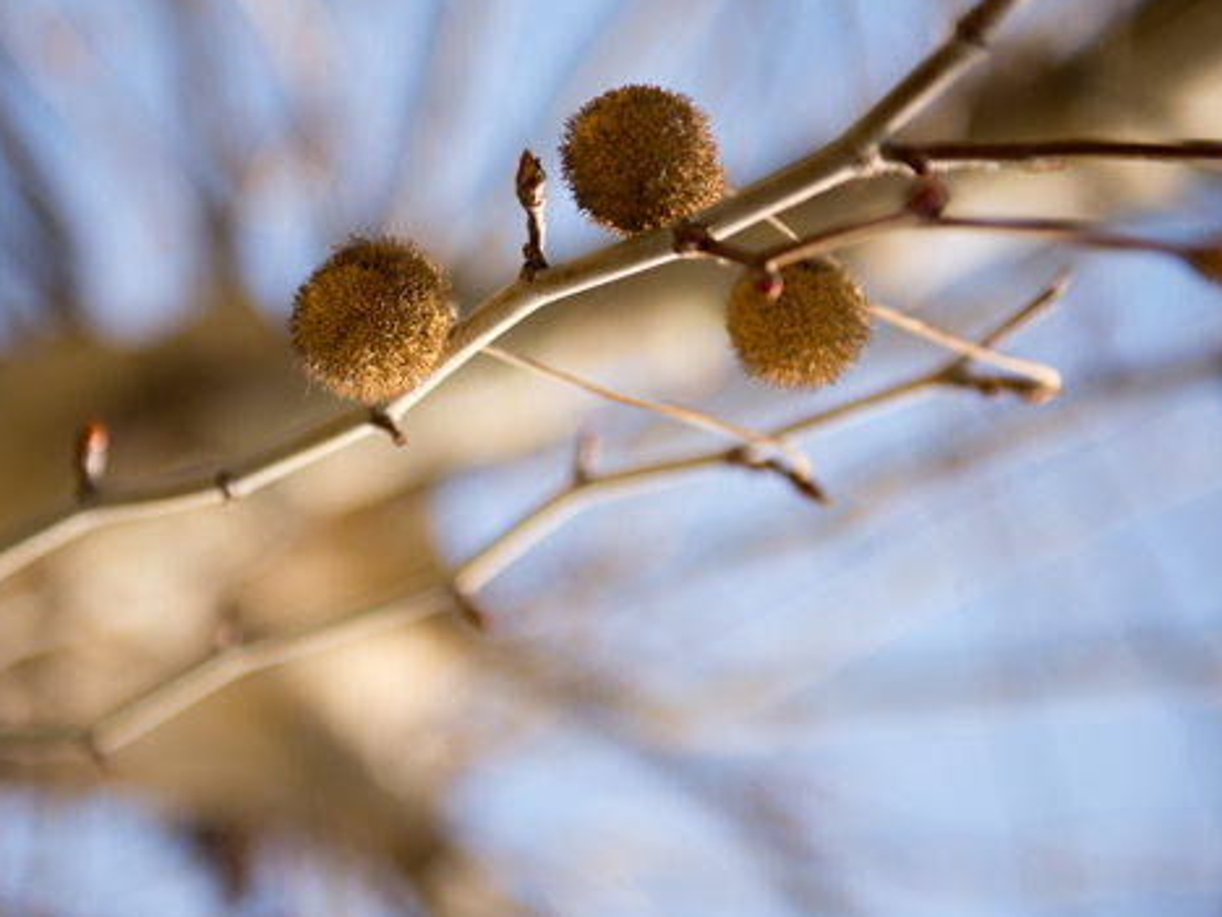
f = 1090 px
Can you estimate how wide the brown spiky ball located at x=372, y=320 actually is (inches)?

1.0 inches.

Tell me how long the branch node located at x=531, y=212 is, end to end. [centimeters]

1.8 centimeters.

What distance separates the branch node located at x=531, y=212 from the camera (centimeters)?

15.8 centimeters.

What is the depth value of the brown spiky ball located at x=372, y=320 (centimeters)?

16.5 centimeters.

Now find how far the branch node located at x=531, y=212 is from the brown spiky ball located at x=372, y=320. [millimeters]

29 millimeters.

